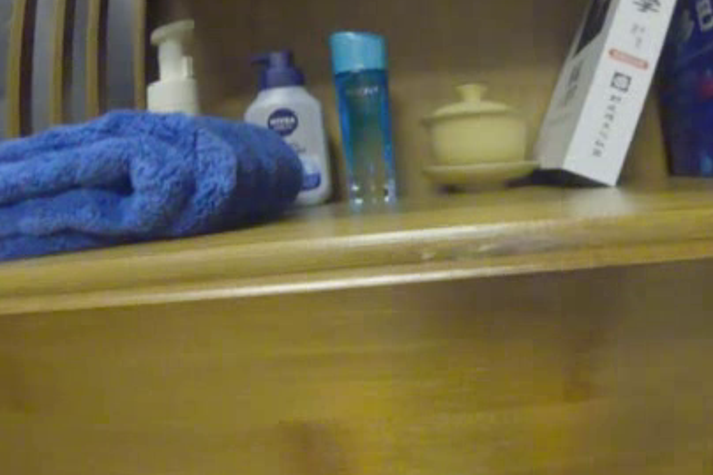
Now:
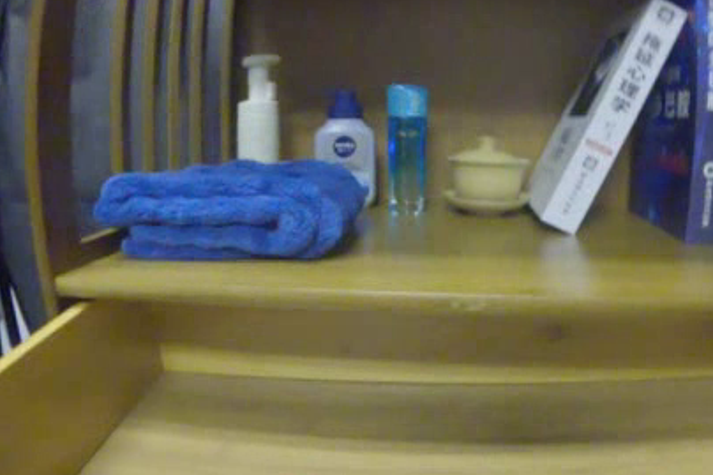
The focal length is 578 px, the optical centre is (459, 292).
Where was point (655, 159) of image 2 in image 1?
[700, 90]
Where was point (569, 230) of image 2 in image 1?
[605, 180]
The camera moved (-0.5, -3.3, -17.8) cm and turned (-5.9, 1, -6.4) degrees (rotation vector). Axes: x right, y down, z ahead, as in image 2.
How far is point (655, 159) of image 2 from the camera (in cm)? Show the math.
Same point in image 1: (700, 90)
Lens distortion: too large to triangulate
Estimated depth ≈ 53.8 cm
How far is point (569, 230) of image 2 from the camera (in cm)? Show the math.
Same point in image 1: (605, 180)
Lens distortion: too large to triangulate
Estimated depth ≈ 48.6 cm
